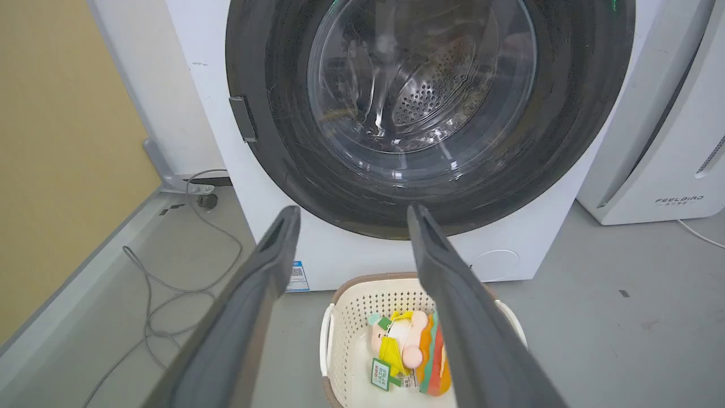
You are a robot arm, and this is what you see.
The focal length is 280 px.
What distance is the surface at [506, 238] from the camera at? [cm] approx. 55.0 centimetres
Is the surface at [348, 143] or the surface at [84, 136] the nearer one? the surface at [348, 143]
I need to know if the surface at [490, 170] is closer than 70 centimetres to the camera. True or false? true
Looking at this photo, is the surface at [174, 213] or the surface at [331, 215] farther from where the picture was taken? the surface at [174, 213]
How far off is the surface at [139, 216] from whoever took this picture? [cm] approx. 94.1 centimetres
how far between the surface at [348, 143] and the surface at [331, 215]
[cm] approx. 12.3 centimetres
